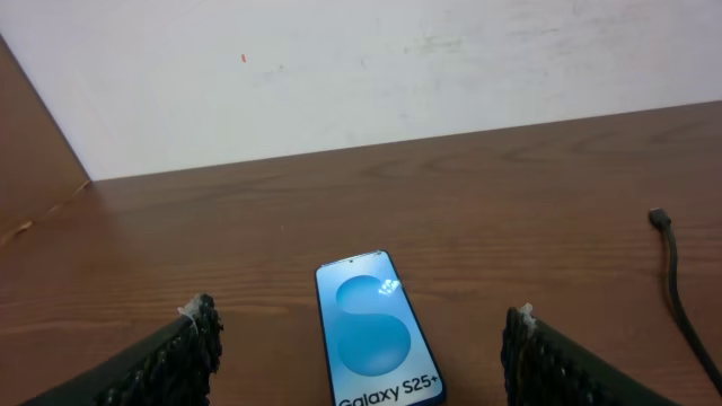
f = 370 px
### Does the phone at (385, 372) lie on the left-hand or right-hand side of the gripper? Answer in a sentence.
To grasp the phone at (385, 372), the jaws have to slide right.

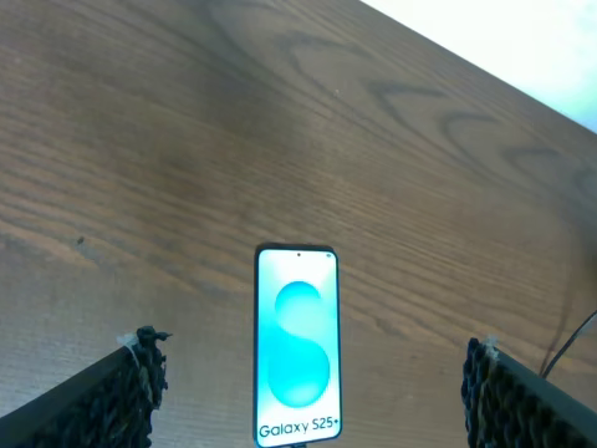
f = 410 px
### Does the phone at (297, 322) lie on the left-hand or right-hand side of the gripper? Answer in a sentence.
To grasp the phone at (297, 322), the jaws have to slide left.

